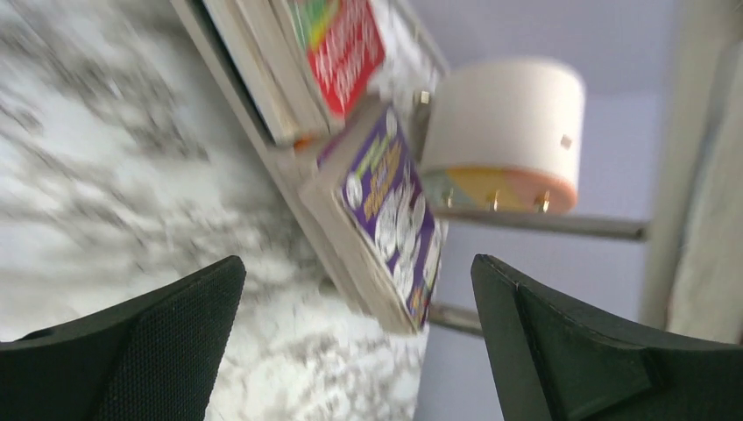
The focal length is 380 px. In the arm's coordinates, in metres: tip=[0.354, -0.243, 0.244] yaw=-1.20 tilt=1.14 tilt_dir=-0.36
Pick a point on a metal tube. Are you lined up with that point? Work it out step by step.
Metal tube: at (627, 230)
Where the gripper would land if lowered straight down: (103, 217)
Offset right in the image ~ 0.363 m
Offset up in the image ~ -0.030 m
Image right, in the arm's axes = (cos(yaw), sin(yaw)) = (cos(-1.20), sin(-1.20)) = (0.362, -0.932)
Image up, in the arm's axes = (-sin(yaw), cos(yaw)) = (0.932, 0.362)
Move = offset right * image right + offset up * image up = 0.363 * (0.362, -0.932) + (-0.030) * (0.932, 0.362) = (0.103, -0.349) m
Goal = tip + move = (0.354, -0.243) + (0.103, -0.349) = (0.457, -0.592) m
Length of the move = sqrt(0.103**2 + (-0.349)**2) = 0.364 m
Lined up (within 0.02 m)? 0.364 >= 0.02, so no
